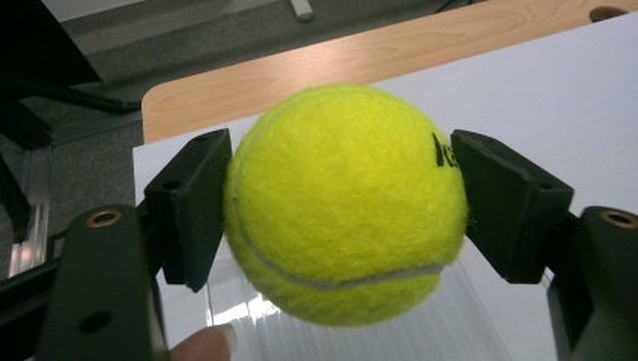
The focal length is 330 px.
Along the camera's viewing axis, the point at (x=602, y=199) is 25 cm out.
The camera's distance to the point at (x=146, y=57) comes out to 135 cm.
Comparing how far the point at (x=568, y=72) and the point at (x=36, y=56) are from the camera, the nearer is the point at (x=568, y=72).
The point at (x=122, y=81) sits deeper in the scene than the point at (x=29, y=35), by 35 cm.
The point at (x=543, y=288) appears at a camera distance of 22 cm.
